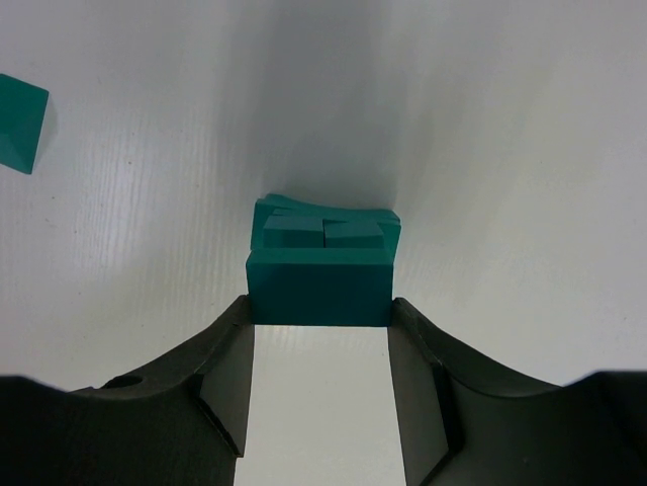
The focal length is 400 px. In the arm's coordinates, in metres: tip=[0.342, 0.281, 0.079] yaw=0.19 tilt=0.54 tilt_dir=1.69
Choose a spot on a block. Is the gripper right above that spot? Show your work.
Block: pixel (23, 101)
Where the gripper would land: (323, 305)
Offset right in the picture ≈ -0.151 m
Offset up in the picture ≈ 0.076 m
Picture right, in the arm's axes = (cos(yaw), sin(yaw)) = (cos(0.19), sin(0.19)) = (0.982, 0.189)
Picture up, in the arm's axes = (-sin(yaw), cos(yaw)) = (-0.189, 0.982)
Move = offset right × picture right + offset up × picture up = -0.151 × (0.982, 0.189) + 0.076 × (-0.189, 0.982) = (-0.163, 0.046) m
New position = tip + move = (0.342, 0.281) + (-0.163, 0.046) = (0.179, 0.327) m
Distance to move = √((-0.163)² + 0.046²) = 0.169 m
Lined up (within 0.02 m)? 0.169 ≥ 0.02, so no
